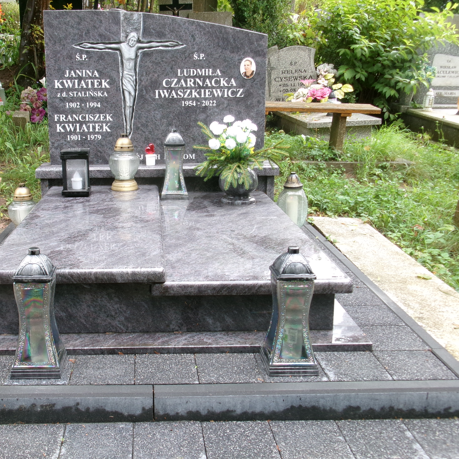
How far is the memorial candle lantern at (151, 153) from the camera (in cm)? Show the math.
Opposite edges: (149, 143), (151, 165)
Real size ≈ 13.8 cm
Size in pixels = √((151 − 149)² + (165 − 143)²) = 22 px
Focal length ≈ 580 px
Distance = focal length × real size ÷ size in pixels = 580 × 13.8 ÷ 22 = 363.8 cm
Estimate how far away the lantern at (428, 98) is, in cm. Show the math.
Opposite edges: (431, 87), (426, 111)
Real size ≈ 25.8 cm
Size in pixels = √((431 − 426)² + (111 − 87)²) = 25 px
Distance = focal length × real size ÷ size in pixels = 580 × 25.8 ÷ 25 = 598.6 cm
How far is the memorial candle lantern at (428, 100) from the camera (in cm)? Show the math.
Opposite edges: (431, 87), (426, 111)
Real size ≈ 25.9 cm
Size in pixels = √((431 − 426)² + (111 − 87)²) = 25 px
Distance = focal length × real size ÷ size in pixels = 580 × 25.9 ÷ 25 = 600.9 cm
